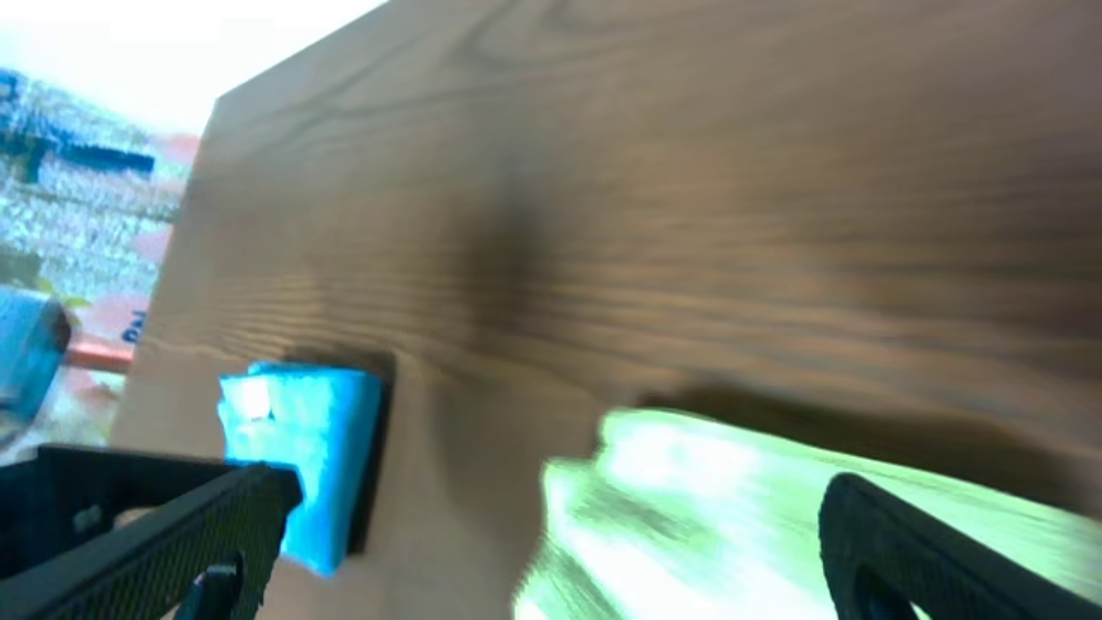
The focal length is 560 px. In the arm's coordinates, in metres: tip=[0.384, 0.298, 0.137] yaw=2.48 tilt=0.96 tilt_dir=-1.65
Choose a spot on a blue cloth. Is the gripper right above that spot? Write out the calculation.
Blue cloth: at (297, 407)
Where the gripper would land: (765, 506)
Offset right in the image ≈ -0.292 m
Offset up in the image ≈ 0.056 m
Image right, in the arm's axes = (cos(yaw), sin(yaw)) = (cos(2.48), sin(2.48)) = (-0.789, 0.614)
Image up, in the arm's axes = (-sin(yaw), cos(yaw)) = (-0.614, -0.789)
Move = offset right × image right + offset up × image up = -0.292 × (-0.789, 0.614) + 0.056 × (-0.614, -0.789) = (0.196, -0.223) m
New position = tip + move = (0.384, 0.298) + (0.196, -0.223) = (0.580, 0.075) m
Length of the move = √(0.196² + (-0.223)²) = 0.297 m
Lined up (within 0.02 m)? 0.297 ≥ 0.02, so no
